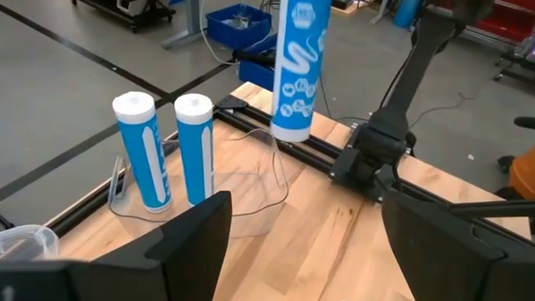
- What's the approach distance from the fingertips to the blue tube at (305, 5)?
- Something like 18.0 cm.
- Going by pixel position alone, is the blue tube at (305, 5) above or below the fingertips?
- The blue tube at (305, 5) appears above the fingertips in the image.
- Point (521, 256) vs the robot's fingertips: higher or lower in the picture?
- In the picture, point (521, 256) appears lower than the robot's fingertips.
